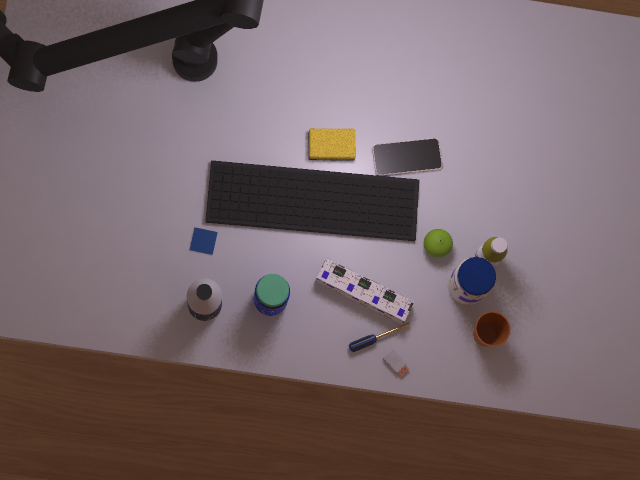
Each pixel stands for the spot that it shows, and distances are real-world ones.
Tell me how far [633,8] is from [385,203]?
125.0 cm

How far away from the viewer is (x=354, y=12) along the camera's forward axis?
294.2cm

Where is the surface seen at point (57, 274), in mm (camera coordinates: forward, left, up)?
(2781, 530, -70)

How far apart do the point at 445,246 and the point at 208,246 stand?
1.585 ft

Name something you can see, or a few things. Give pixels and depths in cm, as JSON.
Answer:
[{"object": "keyboard", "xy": [312, 200], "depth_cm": 283.4}, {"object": "screwdriver", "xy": [371, 339], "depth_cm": 278.2}]

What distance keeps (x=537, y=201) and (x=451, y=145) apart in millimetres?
215

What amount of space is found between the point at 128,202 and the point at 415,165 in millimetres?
599

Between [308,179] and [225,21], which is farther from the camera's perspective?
[308,179]

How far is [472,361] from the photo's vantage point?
280.7 cm

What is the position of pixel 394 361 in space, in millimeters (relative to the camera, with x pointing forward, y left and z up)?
(2784, -151, -246)

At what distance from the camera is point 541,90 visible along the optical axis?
293.7 cm

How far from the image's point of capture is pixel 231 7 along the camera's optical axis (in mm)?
2483

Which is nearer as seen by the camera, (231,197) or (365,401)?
(231,197)

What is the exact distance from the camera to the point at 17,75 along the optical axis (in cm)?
262.2

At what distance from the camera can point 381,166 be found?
9.411ft

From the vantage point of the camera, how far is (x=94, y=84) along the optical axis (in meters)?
2.87

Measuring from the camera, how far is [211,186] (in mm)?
2827
